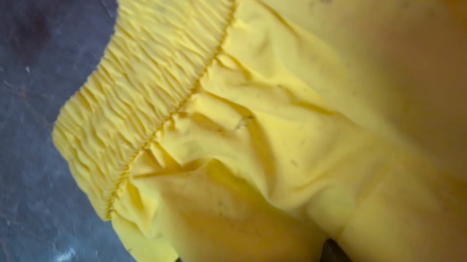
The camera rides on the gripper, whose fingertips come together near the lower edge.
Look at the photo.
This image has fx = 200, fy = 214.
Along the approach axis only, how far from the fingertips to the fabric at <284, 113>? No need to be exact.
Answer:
2cm
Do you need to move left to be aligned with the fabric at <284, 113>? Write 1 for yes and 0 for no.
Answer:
0
